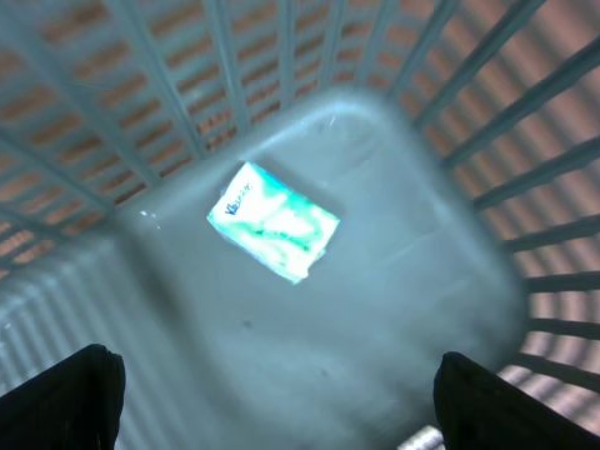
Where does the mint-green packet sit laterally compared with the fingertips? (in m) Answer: Left 0.007 meters
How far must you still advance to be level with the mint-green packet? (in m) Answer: About 0.173 meters
